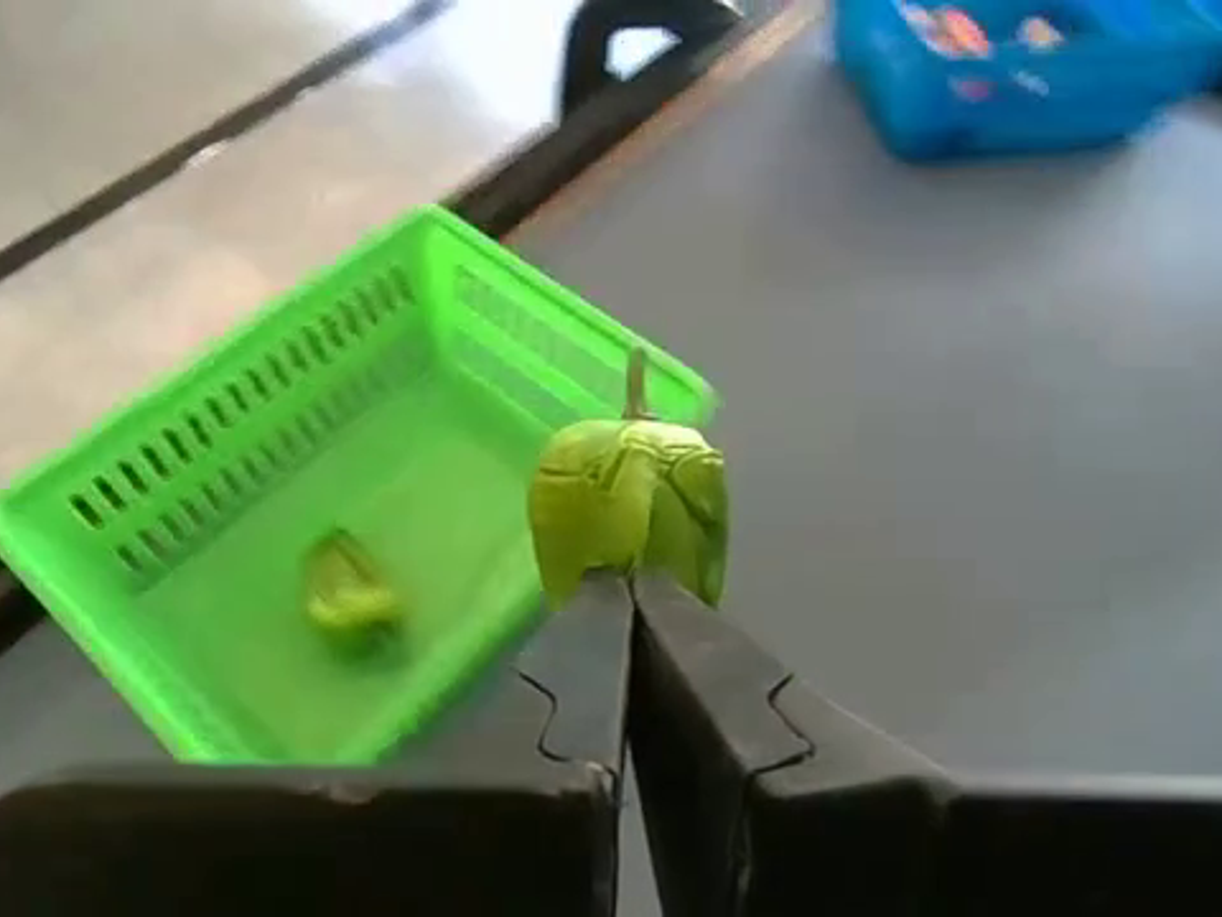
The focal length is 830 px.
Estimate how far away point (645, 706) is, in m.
0.086
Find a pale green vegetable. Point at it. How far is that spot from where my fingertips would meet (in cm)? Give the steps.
Where the fingertips would meet: pixel (624, 611), depth ~ 11.0 cm
Pale green vegetable: pixel (627, 487), depth ~ 11.5 cm
Ahead = object depth - fingertip depth = 11.5 - 11.0 = 0.5 cm
Right of the fingertips ~ 0.1 cm
Down from the fingertips ~ -1.6 cm
Distance = sqrt(ahead**2 + right**2 + down**2) = sqrt(0.5**2 + 0.1**2 + (-1.6)**2) = 1.7 cm
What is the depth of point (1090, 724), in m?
0.230
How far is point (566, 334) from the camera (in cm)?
24.1
